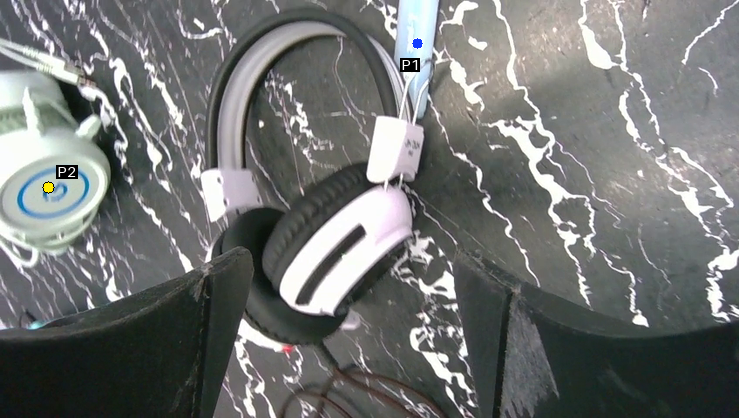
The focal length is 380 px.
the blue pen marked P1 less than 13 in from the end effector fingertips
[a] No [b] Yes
b
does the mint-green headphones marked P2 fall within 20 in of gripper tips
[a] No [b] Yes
b
